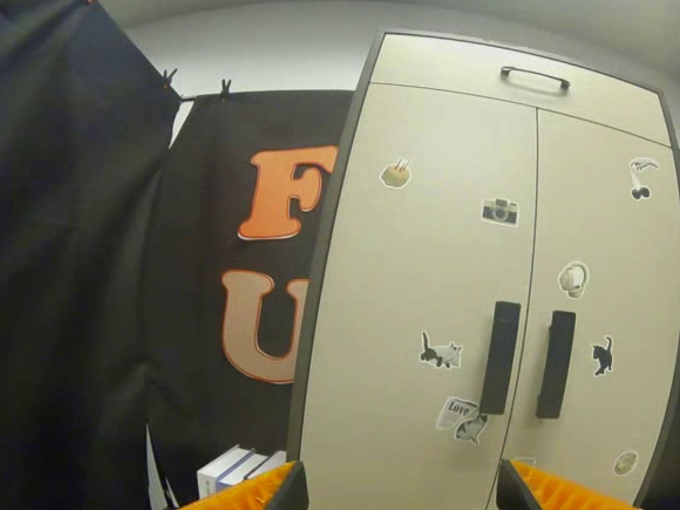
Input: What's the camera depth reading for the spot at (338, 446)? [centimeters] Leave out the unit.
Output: 41.4
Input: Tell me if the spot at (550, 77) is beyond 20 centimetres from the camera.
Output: yep
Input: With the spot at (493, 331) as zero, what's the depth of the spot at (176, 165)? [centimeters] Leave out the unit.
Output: 77.0
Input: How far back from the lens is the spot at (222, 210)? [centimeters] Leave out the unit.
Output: 110.3
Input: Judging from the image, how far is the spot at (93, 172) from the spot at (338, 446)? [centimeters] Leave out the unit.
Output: 95.2
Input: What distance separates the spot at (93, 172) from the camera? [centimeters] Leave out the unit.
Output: 83.6
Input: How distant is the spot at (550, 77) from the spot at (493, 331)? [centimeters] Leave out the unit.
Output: 48.5
